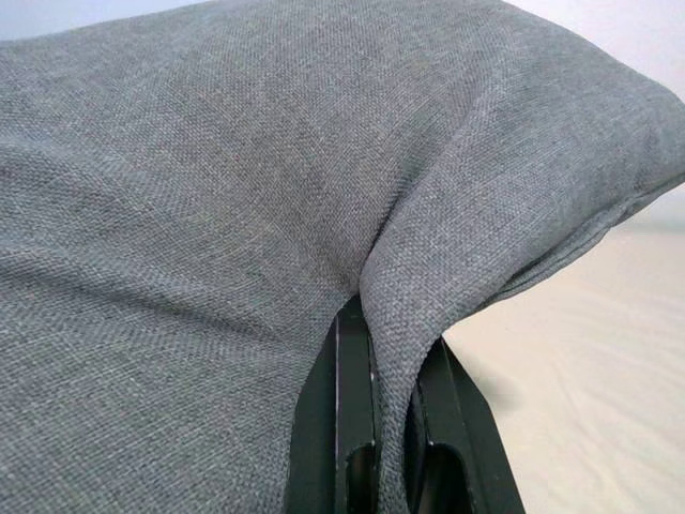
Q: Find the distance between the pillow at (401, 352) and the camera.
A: 7.3 cm.
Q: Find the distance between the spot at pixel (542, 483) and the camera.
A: 36.8 cm.
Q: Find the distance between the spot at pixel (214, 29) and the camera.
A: 12.1 cm.
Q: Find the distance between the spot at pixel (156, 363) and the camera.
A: 8.4 cm.
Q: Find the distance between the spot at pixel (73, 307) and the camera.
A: 8.4 cm.
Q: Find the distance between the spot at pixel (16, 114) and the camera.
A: 10.1 cm.
